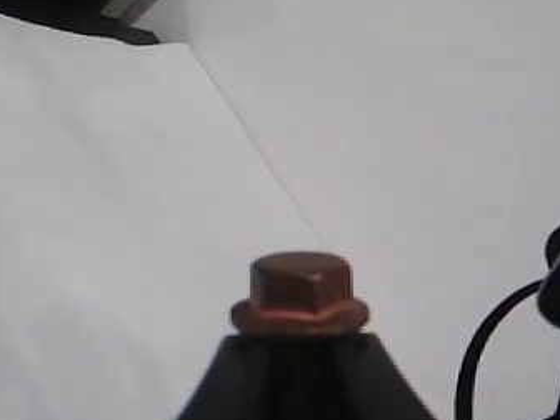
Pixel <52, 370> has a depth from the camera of 0.417 m.
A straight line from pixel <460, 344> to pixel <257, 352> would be 0.670 m long.
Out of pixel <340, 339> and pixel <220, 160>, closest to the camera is pixel <340, 339>.
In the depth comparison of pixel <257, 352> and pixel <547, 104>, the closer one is pixel <257, 352>.
